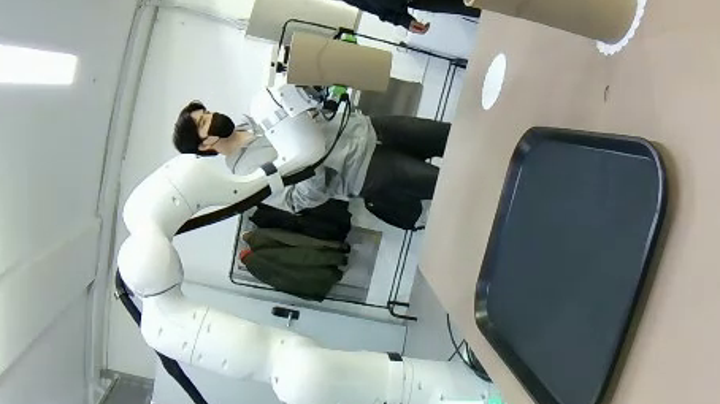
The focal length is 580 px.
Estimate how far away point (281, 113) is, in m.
1.036
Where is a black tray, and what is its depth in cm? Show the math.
Position in the image: (584, 195)
Endpoints: (530, 395), (602, 135)
Span in the image = √((602 - 530)² + (395 - 135)²) = 270 px
Real span ≈ 26.4 cm
Depth = focal length × real span / span in the image = 580 × 26.4 / 270 = 56.7 cm
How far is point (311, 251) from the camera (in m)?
4.190
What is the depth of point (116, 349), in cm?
420.6
